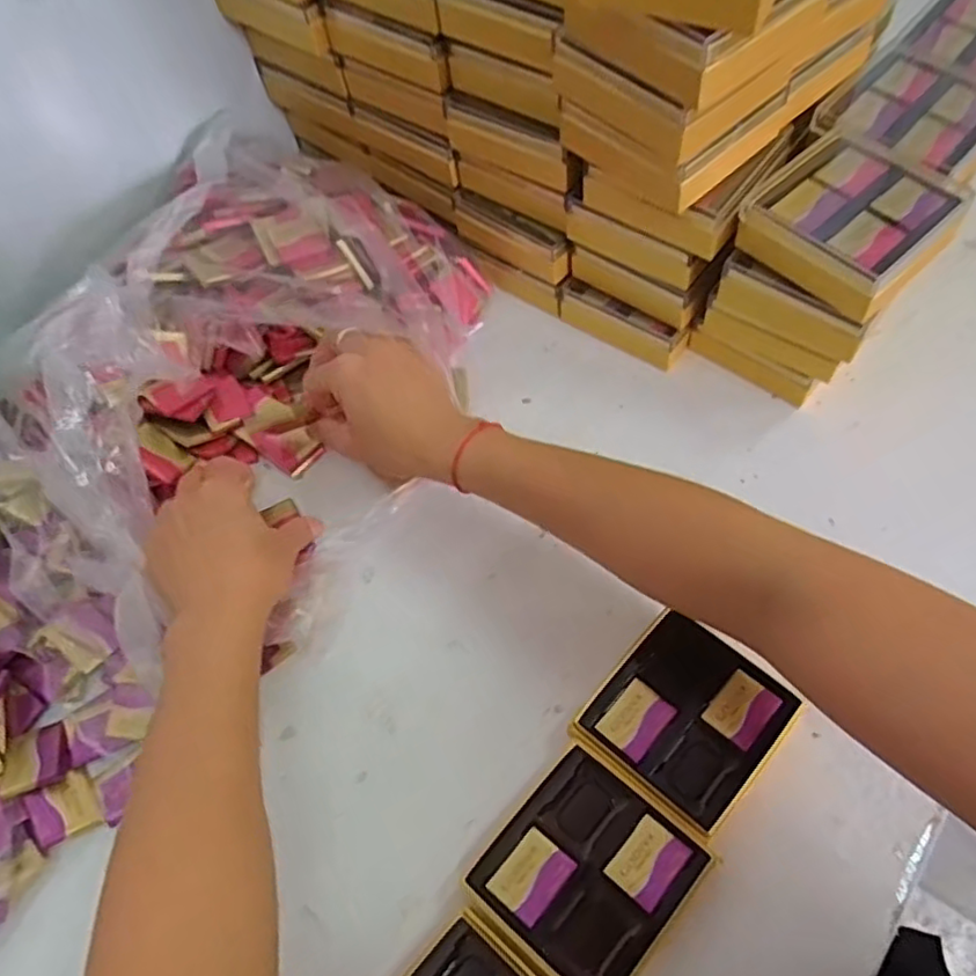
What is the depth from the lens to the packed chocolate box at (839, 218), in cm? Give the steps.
Opposite edges: (781, 168), (929, 262)
Actual span parallel to the image plane ≈ 10.8 cm
Span in the image = √((929 - 781)² + (262 - 168)²) = 175 px
Focal length ≈ 720 px
Distance from the camera = focal length · actual span / span in the image = 720 · 10.8 / 175 = 44.4 cm
